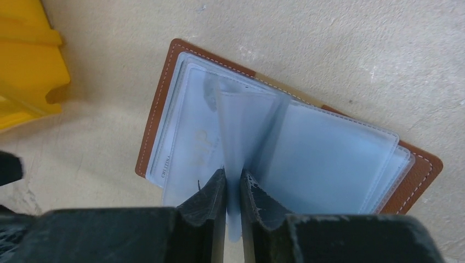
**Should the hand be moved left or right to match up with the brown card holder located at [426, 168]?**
right

